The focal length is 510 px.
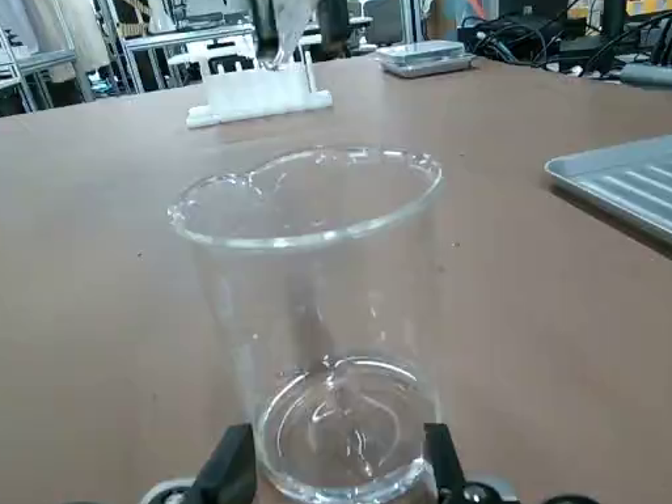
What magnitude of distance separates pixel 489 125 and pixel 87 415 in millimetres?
485

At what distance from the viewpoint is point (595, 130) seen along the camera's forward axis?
0.485 m

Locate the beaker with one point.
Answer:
(328, 320)

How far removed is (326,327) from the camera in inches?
6.42

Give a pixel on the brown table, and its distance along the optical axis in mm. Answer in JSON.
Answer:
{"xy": [94, 339], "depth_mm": 279}

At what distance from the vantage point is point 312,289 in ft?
0.506

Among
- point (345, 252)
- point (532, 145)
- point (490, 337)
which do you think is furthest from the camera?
point (532, 145)

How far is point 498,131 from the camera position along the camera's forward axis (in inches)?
20.72

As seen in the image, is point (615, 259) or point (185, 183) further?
point (185, 183)

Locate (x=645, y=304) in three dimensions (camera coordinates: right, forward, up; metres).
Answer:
(0.145, 0.228, -0.025)

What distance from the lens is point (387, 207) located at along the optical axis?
162 millimetres

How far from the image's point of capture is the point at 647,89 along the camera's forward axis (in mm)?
613

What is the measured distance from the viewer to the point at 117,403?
22.8 cm

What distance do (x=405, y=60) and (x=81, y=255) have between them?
0.716m

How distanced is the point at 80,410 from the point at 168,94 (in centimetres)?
108.6

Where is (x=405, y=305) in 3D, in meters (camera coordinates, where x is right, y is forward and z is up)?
(0.026, 0.190, -0.020)

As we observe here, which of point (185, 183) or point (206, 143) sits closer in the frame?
point (185, 183)

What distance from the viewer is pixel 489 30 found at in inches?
40.66

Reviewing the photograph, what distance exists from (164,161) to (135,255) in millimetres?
282
